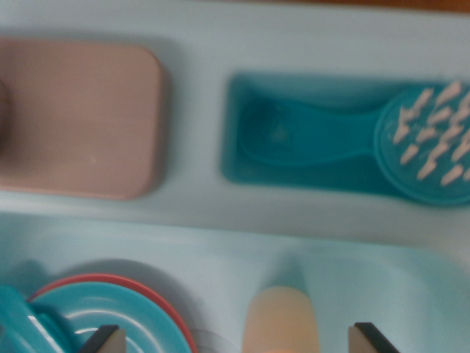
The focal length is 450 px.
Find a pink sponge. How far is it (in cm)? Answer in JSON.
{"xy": [77, 118], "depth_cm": 14.0}
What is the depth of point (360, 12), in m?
0.15
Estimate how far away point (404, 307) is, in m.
0.21
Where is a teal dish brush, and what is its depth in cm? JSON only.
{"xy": [352, 140], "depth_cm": 16.4}
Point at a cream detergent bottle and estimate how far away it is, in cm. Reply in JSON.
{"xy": [281, 320], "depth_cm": 16.1}
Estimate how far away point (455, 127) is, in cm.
13.8
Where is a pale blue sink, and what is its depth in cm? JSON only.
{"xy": [220, 213], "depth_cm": 15.2}
